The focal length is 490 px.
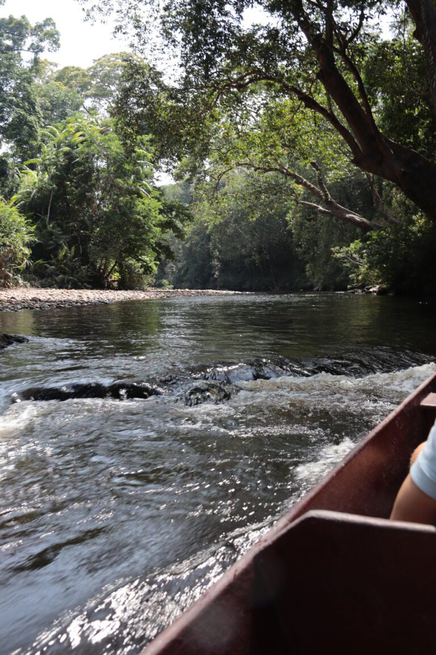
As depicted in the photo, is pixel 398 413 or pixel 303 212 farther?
pixel 303 212

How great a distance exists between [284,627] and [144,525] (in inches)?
65.4

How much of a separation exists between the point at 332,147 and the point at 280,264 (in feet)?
83.5

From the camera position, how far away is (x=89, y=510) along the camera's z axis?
295 cm

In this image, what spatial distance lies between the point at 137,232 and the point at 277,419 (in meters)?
21.9

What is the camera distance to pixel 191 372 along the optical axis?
6305 mm

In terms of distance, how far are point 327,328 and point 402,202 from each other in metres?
11.9

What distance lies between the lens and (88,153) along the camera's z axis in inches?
981

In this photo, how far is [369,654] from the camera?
46.1 inches

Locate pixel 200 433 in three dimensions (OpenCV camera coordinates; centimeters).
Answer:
(-15, 91, 424)

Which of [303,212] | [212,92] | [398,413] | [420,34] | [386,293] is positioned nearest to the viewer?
[398,413]

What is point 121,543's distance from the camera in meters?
2.61

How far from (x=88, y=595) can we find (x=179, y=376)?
393cm

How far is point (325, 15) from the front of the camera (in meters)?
11.1

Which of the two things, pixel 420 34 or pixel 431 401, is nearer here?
pixel 431 401

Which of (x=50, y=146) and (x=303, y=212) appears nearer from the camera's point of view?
(x=50, y=146)

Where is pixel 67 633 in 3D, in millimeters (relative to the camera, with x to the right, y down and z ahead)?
(-607, 1229, 1980)

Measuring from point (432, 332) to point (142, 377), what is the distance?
6104 millimetres

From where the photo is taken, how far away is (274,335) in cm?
959

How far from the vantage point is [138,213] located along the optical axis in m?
25.0

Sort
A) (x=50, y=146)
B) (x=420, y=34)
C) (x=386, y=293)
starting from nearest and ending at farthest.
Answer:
(x=420, y=34) < (x=386, y=293) < (x=50, y=146)

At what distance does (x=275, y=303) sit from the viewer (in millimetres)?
19422

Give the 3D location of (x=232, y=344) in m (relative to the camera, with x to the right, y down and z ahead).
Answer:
(0.25, 0.29, 8.37)
